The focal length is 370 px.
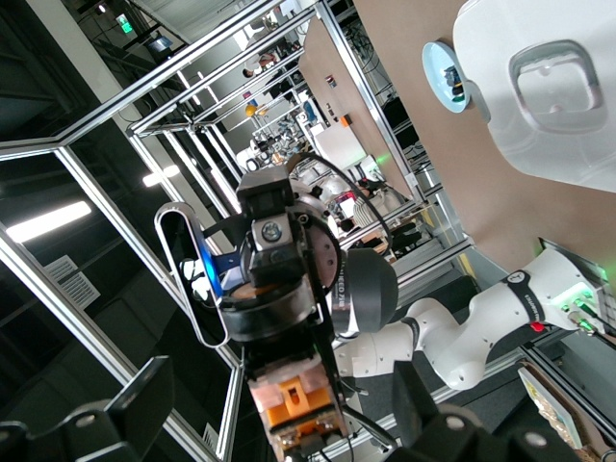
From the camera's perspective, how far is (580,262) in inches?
31.93

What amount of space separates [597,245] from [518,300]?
0.194 metres

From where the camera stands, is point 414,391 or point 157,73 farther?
point 157,73

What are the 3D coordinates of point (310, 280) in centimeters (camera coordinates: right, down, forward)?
(0.0, 4.0, 30.9)

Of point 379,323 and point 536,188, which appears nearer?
point 379,323

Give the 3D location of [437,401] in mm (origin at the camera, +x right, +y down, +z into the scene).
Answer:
(591, 788, 1720)

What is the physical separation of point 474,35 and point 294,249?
365mm

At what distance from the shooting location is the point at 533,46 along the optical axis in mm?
364

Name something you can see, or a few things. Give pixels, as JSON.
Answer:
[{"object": "switch", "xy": [299, 408]}]

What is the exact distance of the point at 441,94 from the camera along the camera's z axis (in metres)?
0.956

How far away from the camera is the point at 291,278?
279mm

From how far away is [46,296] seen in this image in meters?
0.945

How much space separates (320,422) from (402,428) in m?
0.169

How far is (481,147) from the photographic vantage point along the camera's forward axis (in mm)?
977

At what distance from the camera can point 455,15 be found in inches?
29.71

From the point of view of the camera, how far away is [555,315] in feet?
2.725

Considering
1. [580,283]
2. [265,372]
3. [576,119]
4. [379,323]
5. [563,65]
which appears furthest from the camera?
[580,283]

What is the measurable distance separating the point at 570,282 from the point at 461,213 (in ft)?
2.267
